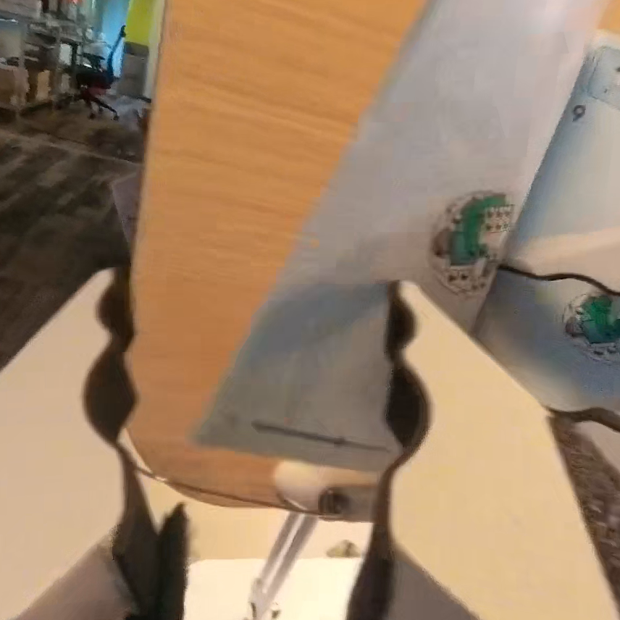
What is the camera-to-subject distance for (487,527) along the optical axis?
75mm

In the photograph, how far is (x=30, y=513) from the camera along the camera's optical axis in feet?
0.230

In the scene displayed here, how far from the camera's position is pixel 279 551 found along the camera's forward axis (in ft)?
0.953

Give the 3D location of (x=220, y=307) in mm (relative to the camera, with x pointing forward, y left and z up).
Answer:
(191, 31, 0)

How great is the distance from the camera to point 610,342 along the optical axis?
9.70 inches

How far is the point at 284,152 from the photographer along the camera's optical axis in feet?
0.625

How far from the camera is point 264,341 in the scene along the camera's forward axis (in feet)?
0.448

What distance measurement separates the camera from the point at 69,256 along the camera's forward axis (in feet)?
8.848

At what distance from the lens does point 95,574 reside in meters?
0.064

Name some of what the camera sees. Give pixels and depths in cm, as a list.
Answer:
- instruction booklet (466, 127): 14.6 cm
- tilted wooden panel (285, 67): 18.7 cm
